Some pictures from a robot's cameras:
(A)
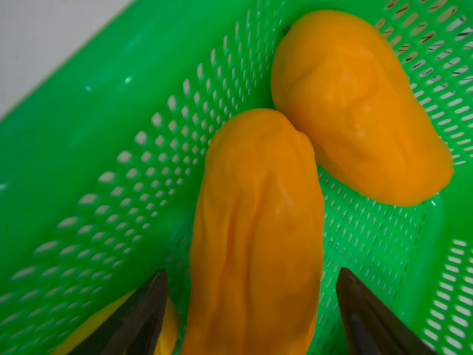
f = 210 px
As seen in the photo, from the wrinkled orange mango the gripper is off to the left.
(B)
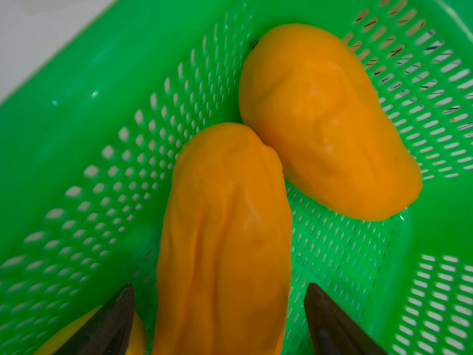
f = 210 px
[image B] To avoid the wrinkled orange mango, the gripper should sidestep left.
